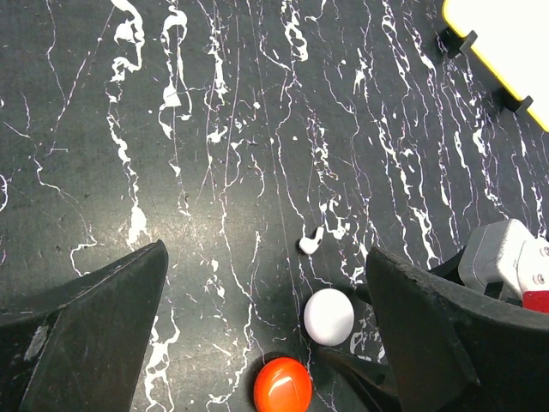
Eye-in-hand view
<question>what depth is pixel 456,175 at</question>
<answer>44.9 centimeters</answer>
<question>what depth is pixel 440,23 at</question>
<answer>49.4 centimeters</answer>
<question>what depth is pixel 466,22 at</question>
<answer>45.6 centimeters</answer>
